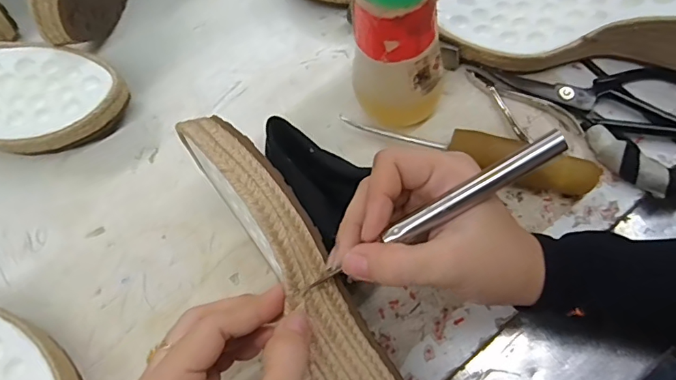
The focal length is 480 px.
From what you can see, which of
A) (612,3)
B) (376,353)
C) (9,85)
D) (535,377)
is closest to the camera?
(376,353)

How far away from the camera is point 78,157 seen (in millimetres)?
388

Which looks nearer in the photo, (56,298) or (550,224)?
(550,224)

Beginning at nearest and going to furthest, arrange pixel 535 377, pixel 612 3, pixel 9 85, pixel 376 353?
pixel 376 353 → pixel 535 377 → pixel 612 3 → pixel 9 85

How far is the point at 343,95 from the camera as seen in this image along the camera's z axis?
0.376 m

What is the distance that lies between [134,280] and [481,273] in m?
0.234

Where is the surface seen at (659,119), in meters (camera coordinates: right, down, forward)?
(0.243, -0.054, 0.332)

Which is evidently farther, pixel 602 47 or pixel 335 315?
pixel 602 47

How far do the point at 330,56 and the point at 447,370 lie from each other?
255mm

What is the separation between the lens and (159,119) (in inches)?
15.62

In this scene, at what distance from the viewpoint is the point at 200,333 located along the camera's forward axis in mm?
231

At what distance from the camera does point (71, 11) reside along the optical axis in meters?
0.385

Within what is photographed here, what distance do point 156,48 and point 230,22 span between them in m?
0.062

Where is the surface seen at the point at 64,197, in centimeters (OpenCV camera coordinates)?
(-18.7, 0.7, 37.5)

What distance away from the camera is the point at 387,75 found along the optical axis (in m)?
0.312

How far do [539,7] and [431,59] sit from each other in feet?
0.427

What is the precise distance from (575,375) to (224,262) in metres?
0.245

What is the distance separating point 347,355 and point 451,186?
0.107m

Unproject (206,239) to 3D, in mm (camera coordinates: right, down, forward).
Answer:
(-87, 35, 347)

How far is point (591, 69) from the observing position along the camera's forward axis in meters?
0.368

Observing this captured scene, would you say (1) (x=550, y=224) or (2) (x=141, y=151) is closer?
(1) (x=550, y=224)

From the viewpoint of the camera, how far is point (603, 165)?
0.328 meters

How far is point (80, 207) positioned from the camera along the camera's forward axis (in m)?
0.371
